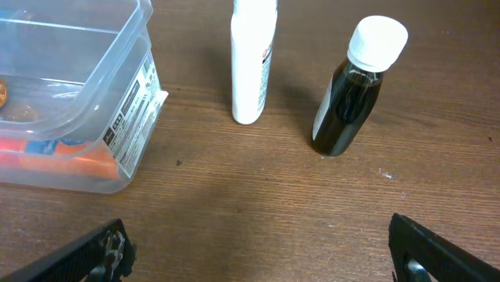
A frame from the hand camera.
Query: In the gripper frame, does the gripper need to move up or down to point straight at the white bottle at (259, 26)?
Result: Up.
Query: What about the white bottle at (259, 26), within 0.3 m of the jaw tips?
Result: Yes.
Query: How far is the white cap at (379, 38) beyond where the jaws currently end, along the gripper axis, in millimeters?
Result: Around 89 mm.
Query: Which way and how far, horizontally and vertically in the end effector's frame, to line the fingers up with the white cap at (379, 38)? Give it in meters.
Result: 0.077 m to the right; 0.064 m up.
